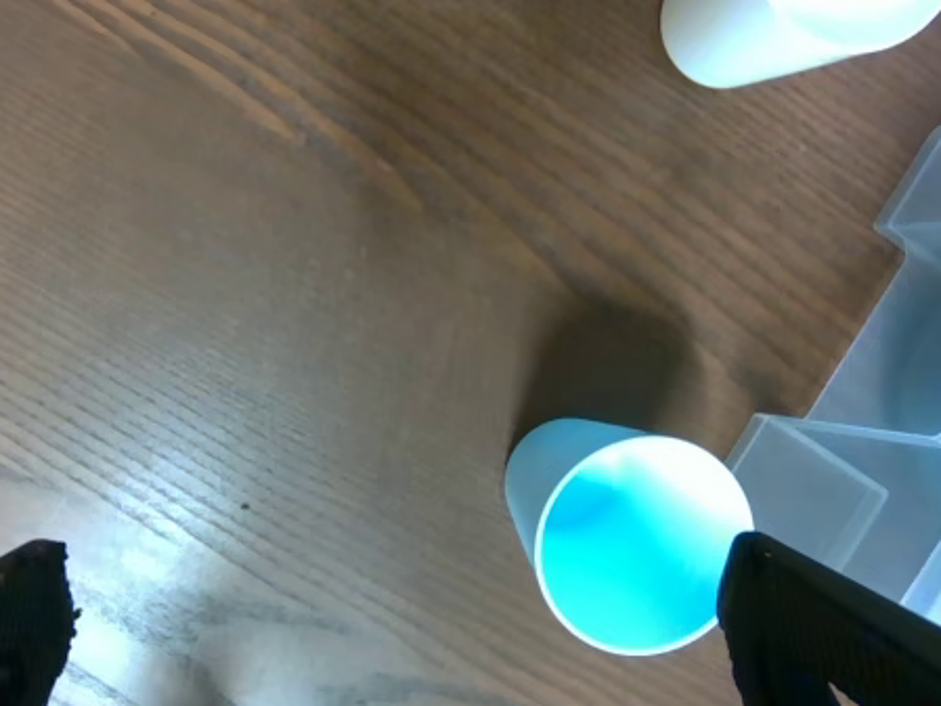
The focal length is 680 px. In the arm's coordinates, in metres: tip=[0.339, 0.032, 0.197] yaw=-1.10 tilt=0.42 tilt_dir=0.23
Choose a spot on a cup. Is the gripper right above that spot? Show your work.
Cup: pixel (770, 15)
Where the gripper would land: (329, 384)
Gap right in the image ≈ 0.143 m
Gap up in the image ≈ 0.133 m
Image right, in the arm's axes = (cos(yaw), sin(yaw)) = (cos(-1.10), sin(-1.10)) = (0.454, -0.891)
Image up, in the arm's axes = (-sin(yaw), cos(yaw)) = (0.891, 0.454)
Move = gap right × image right + gap up × image up = 0.143 × (0.454, -0.891) + 0.133 × (0.891, 0.454) = (0.183, -0.067) m
Goal = tip + move = (0.339, 0.032) + (0.183, -0.067) = (0.522, -0.035) m
Length of the move = √(0.183² + (-0.067)²) = 0.195 m
Lined up (within 0.02 m)? 0.195 ≥ 0.02, so no
